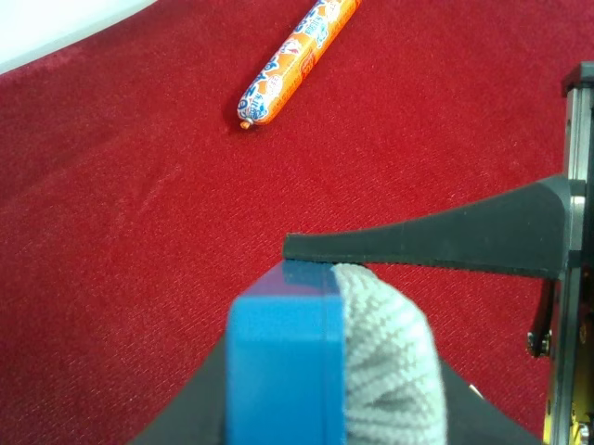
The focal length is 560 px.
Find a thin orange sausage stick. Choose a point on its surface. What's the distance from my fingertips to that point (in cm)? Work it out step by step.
Where the fingertips would meet: pixel (317, 355), depth ≈ 12.0 cm
Thin orange sausage stick: pixel (297, 60), depth ≈ 42.1 cm
Ahead = object depth − fingertip depth = 42.1 − 12.0 = 30.1 cm
Right of the fingertips ≈ -0.6 cm
Down from the fingertips ≈ -14.9 cm
Total distance = √(ahead² + right² + down²) = √(30.1² + (-0.6)² + (-14.9)²) = 33.6 cm
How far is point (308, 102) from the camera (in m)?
0.45
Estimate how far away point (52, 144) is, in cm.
38.1
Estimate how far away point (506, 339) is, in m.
0.42
